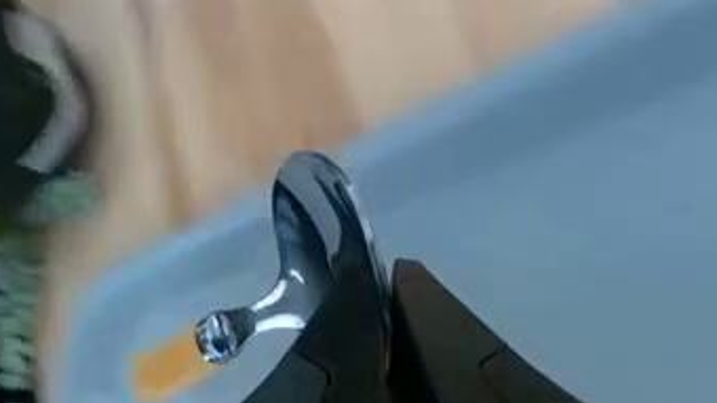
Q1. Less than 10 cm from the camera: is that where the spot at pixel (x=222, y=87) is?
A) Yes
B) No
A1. B

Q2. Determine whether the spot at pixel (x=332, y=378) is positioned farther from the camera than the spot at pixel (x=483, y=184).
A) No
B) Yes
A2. A

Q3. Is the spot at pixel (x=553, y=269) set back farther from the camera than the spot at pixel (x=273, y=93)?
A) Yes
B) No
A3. B

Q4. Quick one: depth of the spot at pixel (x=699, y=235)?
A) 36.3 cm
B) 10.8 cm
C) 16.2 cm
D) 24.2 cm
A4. C

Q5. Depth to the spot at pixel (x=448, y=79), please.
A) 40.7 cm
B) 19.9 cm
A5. B

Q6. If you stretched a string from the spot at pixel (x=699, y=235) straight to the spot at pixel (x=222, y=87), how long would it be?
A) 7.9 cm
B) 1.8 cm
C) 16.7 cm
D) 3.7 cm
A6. C

